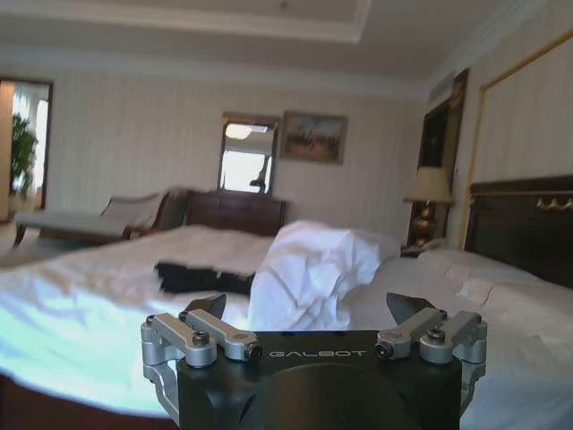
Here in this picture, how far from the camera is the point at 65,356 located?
849 mm

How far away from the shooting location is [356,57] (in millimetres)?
3742

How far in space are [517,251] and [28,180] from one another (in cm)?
552.4

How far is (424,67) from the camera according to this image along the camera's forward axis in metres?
3.797

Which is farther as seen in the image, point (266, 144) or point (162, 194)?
point (266, 144)

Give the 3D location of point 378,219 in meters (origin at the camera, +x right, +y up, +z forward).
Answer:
(1.127, 0.007, 4.409)

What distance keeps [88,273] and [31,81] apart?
4.696 metres

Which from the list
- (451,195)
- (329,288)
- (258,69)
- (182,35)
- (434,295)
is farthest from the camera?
(258,69)

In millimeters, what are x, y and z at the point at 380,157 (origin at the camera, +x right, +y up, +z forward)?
(1149, 770, 4361)

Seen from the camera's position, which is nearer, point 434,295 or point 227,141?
point 434,295

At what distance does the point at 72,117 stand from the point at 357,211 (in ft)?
12.594

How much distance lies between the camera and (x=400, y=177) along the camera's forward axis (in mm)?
4364

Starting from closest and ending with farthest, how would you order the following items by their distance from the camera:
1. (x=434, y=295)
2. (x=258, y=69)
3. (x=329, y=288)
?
(x=329, y=288) < (x=434, y=295) < (x=258, y=69)

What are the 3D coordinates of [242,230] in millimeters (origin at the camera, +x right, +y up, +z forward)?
(-521, -127, 4036)

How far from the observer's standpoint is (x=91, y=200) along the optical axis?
4573 millimetres

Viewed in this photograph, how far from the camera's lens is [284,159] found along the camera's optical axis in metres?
4.425

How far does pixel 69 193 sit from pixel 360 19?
405.6cm

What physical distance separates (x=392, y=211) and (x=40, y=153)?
461.0 centimetres

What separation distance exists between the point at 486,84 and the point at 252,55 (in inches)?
95.79

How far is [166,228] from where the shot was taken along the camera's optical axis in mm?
3988

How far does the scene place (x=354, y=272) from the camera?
981 millimetres

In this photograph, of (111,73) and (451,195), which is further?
(111,73)

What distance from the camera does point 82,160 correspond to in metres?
4.544
